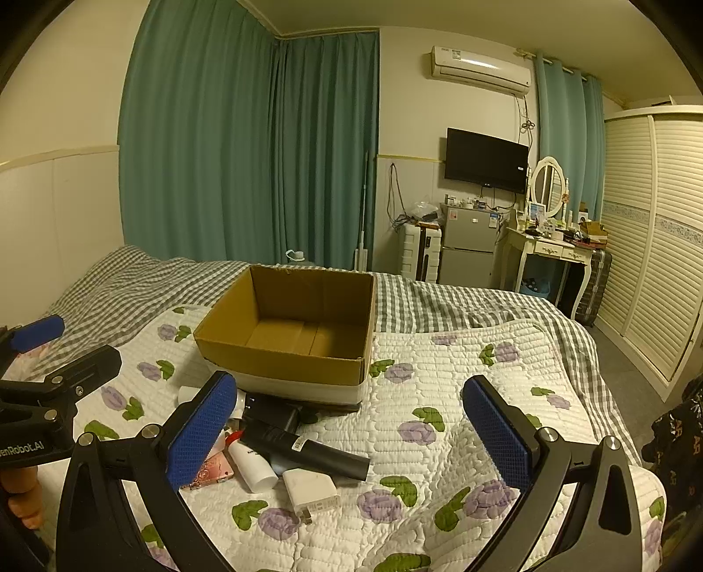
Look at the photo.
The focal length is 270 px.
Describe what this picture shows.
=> Two black gripper arms with blue pads reach over a bed where an open cardboard box sits beside a pile of small items, with furniture along the far side of the bedroom.
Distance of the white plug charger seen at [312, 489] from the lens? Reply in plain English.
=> The camera is 22.3 cm from the white plug charger seen at [312, 489].
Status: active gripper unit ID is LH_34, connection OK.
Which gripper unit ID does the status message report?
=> LH_34
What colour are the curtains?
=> Teal green
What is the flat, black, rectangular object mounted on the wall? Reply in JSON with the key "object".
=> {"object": "television"}
